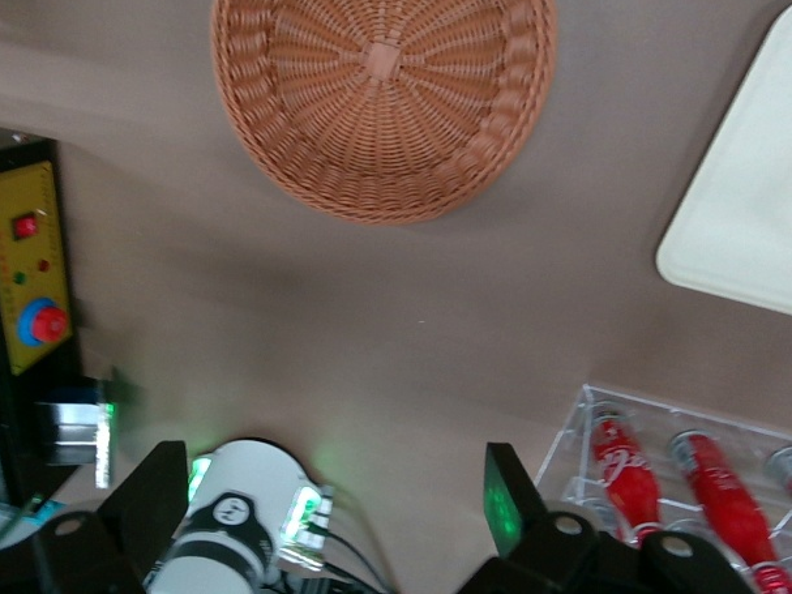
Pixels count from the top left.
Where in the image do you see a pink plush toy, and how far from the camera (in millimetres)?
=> not in this picture
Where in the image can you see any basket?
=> (384, 77)
